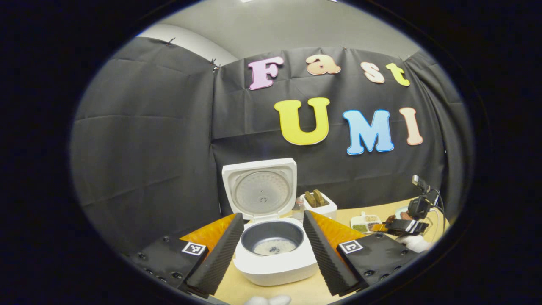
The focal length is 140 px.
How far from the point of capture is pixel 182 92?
0.731 meters

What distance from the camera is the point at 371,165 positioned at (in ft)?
2.355

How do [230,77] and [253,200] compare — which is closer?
[253,200]

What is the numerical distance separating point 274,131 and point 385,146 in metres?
0.789

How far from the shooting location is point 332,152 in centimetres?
79.9

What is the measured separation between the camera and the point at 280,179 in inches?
18.72

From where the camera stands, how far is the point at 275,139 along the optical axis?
2.928 feet

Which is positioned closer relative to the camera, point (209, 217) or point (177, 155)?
point (177, 155)

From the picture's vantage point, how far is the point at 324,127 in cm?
78.5

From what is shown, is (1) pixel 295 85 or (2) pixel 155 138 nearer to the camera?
(2) pixel 155 138

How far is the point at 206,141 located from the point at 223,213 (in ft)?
2.363

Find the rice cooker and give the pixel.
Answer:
[275, 265]

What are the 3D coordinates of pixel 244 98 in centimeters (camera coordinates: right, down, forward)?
(-20.9, -48.7, 94.5)

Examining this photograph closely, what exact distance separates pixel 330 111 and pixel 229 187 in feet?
2.545

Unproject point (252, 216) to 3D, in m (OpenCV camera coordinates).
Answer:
(-0.077, 0.285, 0.488)

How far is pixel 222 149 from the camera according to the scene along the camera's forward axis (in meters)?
1.001

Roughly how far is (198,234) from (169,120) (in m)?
0.886

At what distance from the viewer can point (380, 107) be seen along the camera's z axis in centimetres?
66.1
